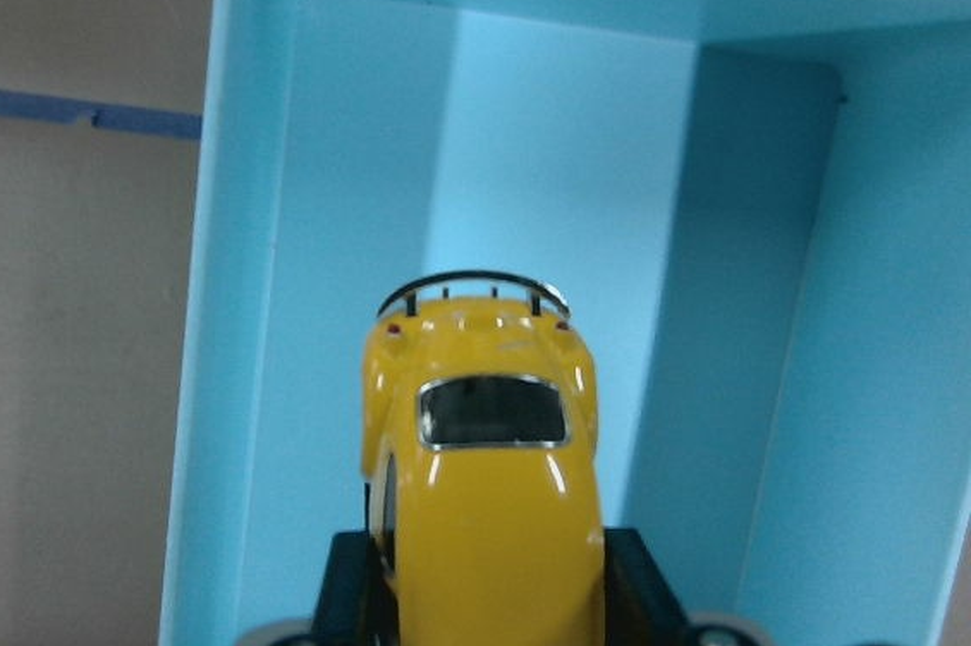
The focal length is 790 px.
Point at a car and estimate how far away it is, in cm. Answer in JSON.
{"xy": [480, 377], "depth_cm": 15.3}
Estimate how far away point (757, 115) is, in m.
0.32
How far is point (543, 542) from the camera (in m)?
0.14
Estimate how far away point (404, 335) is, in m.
0.17
